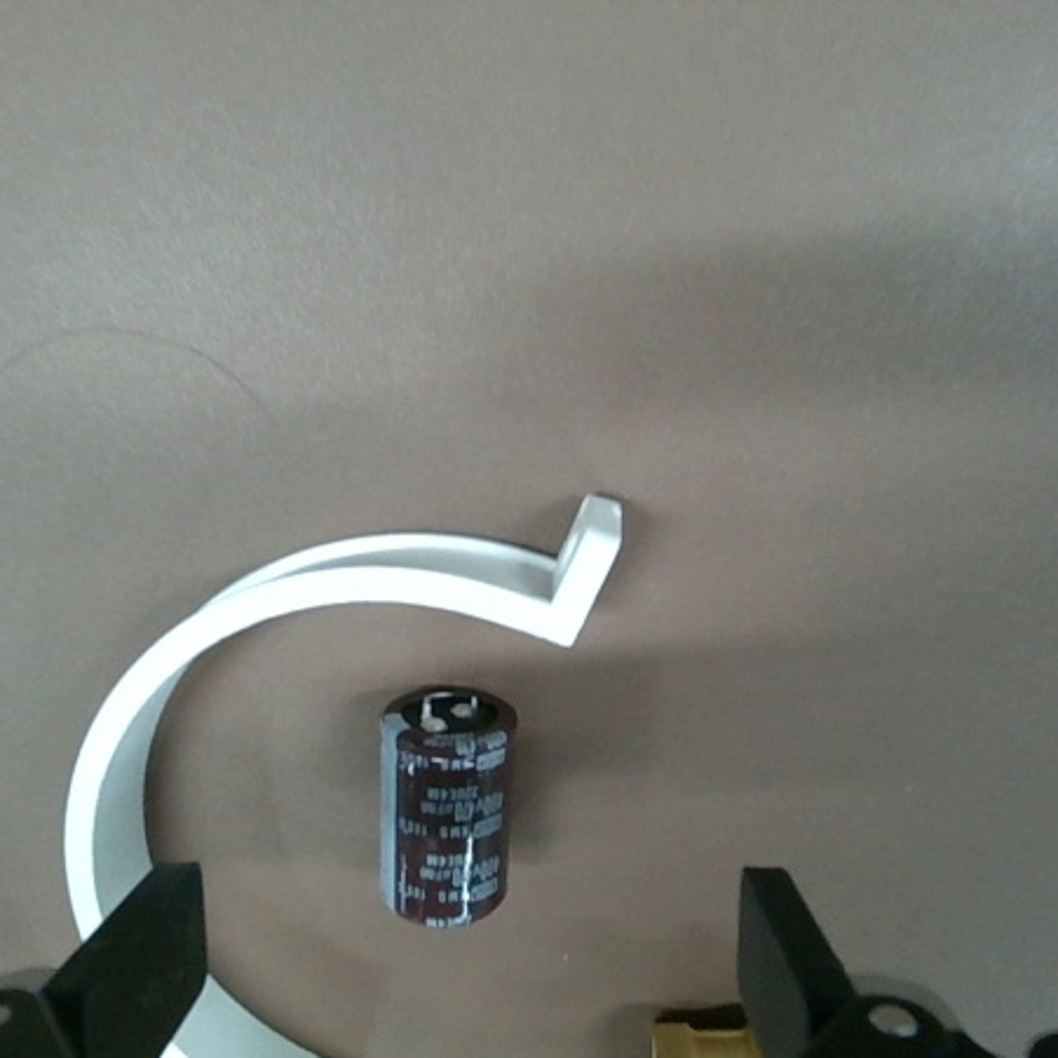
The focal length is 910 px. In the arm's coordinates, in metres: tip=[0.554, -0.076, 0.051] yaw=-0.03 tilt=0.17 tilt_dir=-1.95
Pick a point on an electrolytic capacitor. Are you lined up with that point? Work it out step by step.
Electrolytic capacitor: at (446, 808)
Where the gripper would land: (489, 825)
Offset right in the image: about -0.009 m
Offset up in the image: about 0.006 m
Image right, in the arm's axes = (cos(yaw), sin(yaw)) = (cos(-0.03), sin(-0.03)) = (1.000, -0.030)
Image up, in the arm's axes = (-sin(yaw), cos(yaw)) = (0.030, 1.000)
Move = offset right * image right + offset up * image up = -0.009 * (1.000, -0.030) + 0.006 * (0.030, 1.000) = (-0.009, 0.006) m
Goal = tip + move = (0.554, -0.076) + (-0.009, 0.006) = (0.545, -0.070) m
Length of the move = sqrt((-0.009)^2 + 0.006^2) = 0.011 m
Lined up (within 0.02 m)? 0.011 < 0.02, so yes
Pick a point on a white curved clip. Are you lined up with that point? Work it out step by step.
White curved clip: at (360, 575)
Where the gripper would land: (489, 825)
Offset right in the image: about -0.025 m
Offset up in the image: about 0.056 m
Image right, in the arm's axes = (cos(yaw), sin(yaw)) = (cos(-0.03), sin(-0.03)) = (1.000, -0.030)
Image up, in the arm's axes = (-sin(yaw), cos(yaw)) = (0.030, 1.000)
Move = offset right * image right + offset up * image up = -0.025 * (1.000, -0.030) + 0.056 * (0.030, 1.000) = (-0.023, 0.057) m
Goal = tip + move = (0.554, -0.076) + (-0.023, 0.057) = (0.531, -0.019) m
Length of the move = sqrt((-0.023)^2 + 0.057^2) = 0.061 m
Lined up (within 0.02 m)? 0.061 >= 0.02, so no
